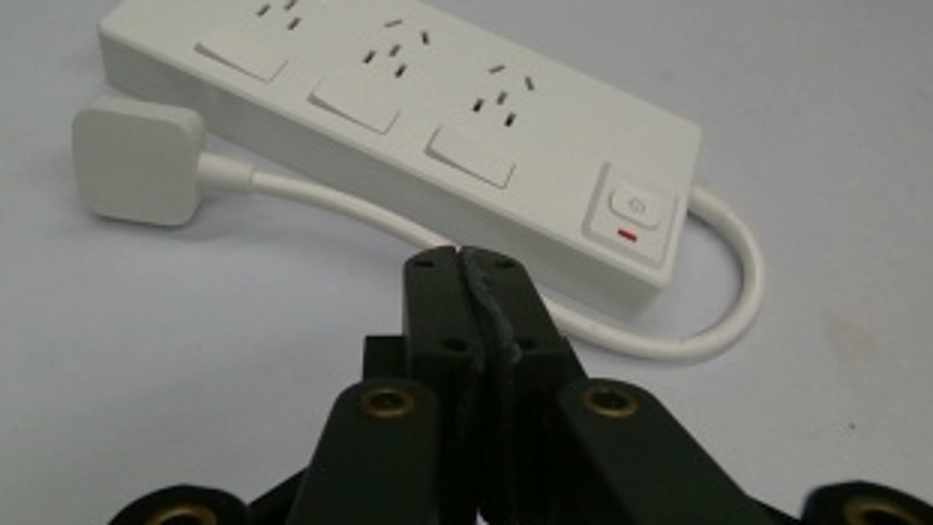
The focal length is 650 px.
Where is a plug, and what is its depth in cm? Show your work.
Position in the image: (145, 169)
Edges: (74, 150), (249, 179)
Size in pixels = sqrt((249 - 74)^2 + (179 - 150)^2) = 177 px
Real size: about 5.1 cm
Distance = focal length * real size / size in pixels = 650 * 5.1 / 177 = 18.7 cm
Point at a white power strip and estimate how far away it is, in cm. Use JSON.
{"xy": [430, 118], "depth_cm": 22.8}
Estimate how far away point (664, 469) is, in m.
0.065
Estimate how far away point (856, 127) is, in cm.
31.5
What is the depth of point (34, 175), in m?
0.214
